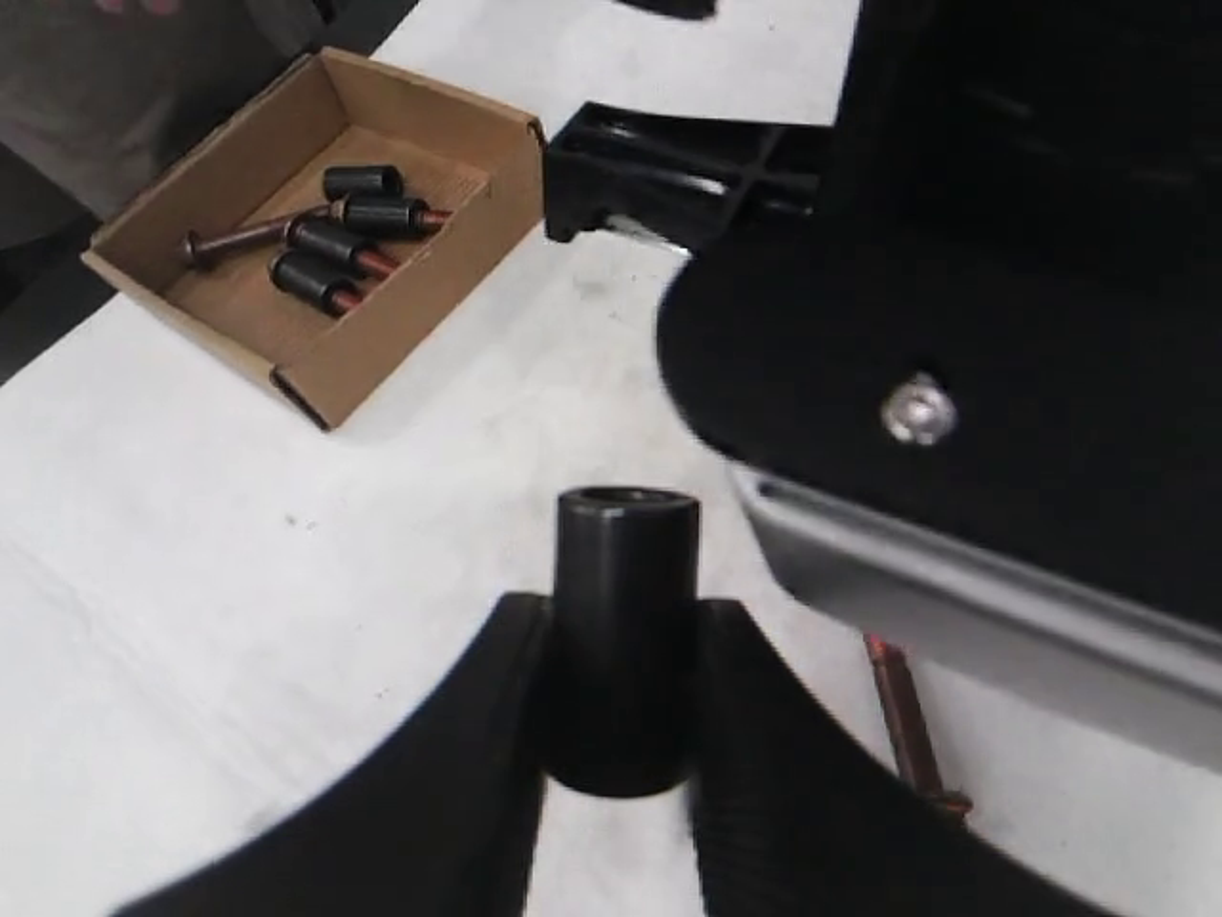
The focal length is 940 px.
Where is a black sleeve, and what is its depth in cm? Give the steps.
Pixel: (629, 575)
Opposite edges: (607, 797), (616, 488)
Size in the image = sqrt((616 - 607)^2 + (797 - 488)^2) = 309 px
Physical size: about 3.6 cm
Depth = focal length * physical size / size in the image = 940 * 3.6 / 309 = 11.0 cm
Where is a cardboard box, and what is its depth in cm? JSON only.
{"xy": [443, 264], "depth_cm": 37.3}
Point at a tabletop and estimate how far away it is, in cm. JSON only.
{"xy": [231, 575], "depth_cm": 33.9}
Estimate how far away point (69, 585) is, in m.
0.358
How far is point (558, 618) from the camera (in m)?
0.112
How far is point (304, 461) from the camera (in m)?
0.362
